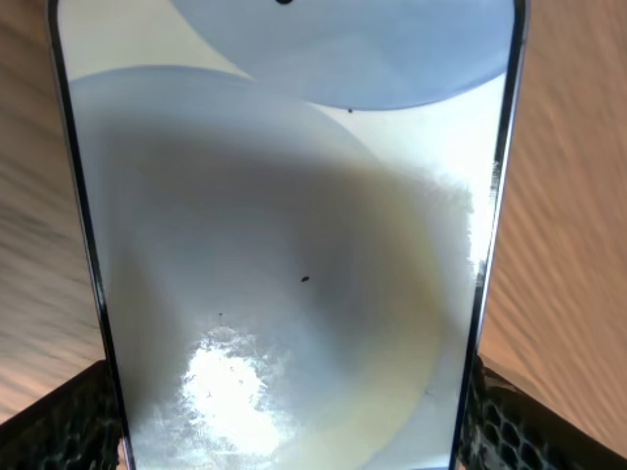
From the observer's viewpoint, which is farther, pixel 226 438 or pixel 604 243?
pixel 604 243

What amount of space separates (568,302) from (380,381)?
0.135 metres

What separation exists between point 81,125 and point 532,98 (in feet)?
0.414

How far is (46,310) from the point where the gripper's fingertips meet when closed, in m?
0.078

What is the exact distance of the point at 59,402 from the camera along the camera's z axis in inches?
2.75

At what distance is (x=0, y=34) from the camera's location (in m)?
0.088

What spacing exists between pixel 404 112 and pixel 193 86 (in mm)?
35

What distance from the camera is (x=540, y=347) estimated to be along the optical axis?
192 mm

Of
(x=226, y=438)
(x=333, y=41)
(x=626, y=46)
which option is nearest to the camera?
(x=333, y=41)

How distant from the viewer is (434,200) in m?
0.076

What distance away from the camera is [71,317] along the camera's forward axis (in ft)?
0.402

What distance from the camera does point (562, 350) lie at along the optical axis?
198mm

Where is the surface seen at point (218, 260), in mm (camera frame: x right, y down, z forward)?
(-17, 5, 77)

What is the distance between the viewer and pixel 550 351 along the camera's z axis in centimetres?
19.6

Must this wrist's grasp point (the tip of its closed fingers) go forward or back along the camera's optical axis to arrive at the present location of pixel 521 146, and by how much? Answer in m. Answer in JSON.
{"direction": "forward", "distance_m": 0.044}

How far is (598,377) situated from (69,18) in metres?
0.260

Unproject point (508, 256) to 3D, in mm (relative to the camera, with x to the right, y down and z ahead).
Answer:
(73, 8, 161)

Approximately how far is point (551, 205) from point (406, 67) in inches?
4.44

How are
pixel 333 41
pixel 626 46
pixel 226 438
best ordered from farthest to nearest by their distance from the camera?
pixel 626 46 > pixel 226 438 > pixel 333 41

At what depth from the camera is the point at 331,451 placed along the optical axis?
0.092m

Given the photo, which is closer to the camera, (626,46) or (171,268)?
(171,268)

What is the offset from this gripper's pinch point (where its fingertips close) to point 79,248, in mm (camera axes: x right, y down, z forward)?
(-61, -30, 19)

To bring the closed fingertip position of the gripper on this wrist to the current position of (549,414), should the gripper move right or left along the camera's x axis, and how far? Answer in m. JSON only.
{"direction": "right", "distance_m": 0.043}

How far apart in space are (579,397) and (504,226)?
130mm

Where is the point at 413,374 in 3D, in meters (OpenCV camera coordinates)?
(0.020, 0.028, 0.087)

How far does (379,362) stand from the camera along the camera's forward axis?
8.5 cm

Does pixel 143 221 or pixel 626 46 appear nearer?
pixel 143 221
